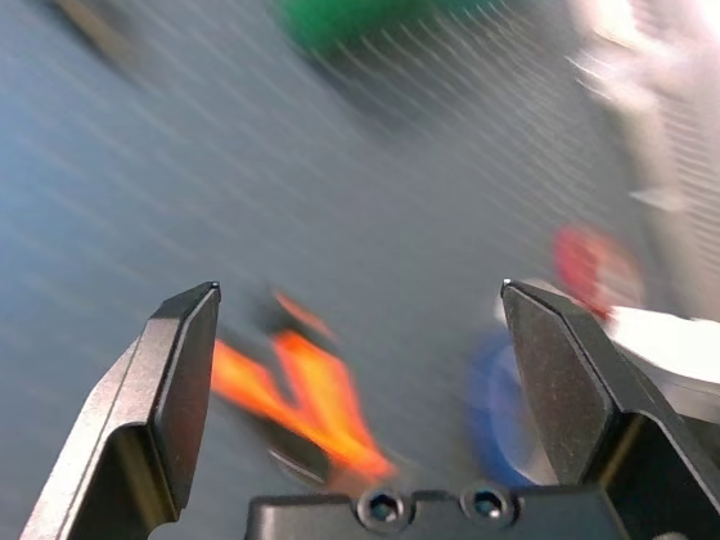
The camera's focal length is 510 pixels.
From where this photo was taken, how far away is point (280, 505) in millimeters? 61
Compute the depth of point (657, 482) in camera coordinates. Measure in millimeters. 77
How far does point (576, 388) lie from the point of view of this shot in millimeters? 92
